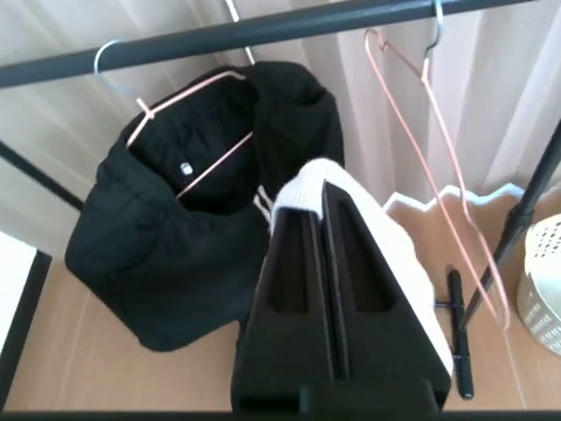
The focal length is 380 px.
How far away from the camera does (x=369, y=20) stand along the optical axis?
0.31 m

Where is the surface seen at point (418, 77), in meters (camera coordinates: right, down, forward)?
(0.338, -0.324, 0.927)

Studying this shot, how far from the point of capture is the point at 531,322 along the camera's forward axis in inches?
44.31

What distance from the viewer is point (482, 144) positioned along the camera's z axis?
1168mm

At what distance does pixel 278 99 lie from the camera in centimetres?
55.2

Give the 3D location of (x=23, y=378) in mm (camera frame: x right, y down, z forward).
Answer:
(-1063, 695, 1591)

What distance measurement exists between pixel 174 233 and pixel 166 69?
51.6 cm

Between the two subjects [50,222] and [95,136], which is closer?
[95,136]

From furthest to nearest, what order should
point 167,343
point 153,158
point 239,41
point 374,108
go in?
1. point 374,108
2. point 167,343
3. point 153,158
4. point 239,41

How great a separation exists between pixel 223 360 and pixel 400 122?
1.04 metres

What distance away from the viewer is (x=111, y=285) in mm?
573

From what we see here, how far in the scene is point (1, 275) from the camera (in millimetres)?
1594

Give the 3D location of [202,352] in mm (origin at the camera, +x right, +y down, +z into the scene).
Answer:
(-296, 542, 1459)

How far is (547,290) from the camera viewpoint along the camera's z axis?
121.1cm

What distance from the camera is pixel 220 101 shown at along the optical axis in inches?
20.81

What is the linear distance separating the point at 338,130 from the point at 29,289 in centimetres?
167.7

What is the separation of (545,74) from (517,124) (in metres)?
0.17

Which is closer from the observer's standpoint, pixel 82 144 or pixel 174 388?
pixel 82 144

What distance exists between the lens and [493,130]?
43.40 inches

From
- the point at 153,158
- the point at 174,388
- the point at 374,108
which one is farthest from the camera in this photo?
the point at 174,388

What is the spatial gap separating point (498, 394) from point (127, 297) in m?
1.12

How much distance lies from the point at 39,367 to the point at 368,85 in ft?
5.55
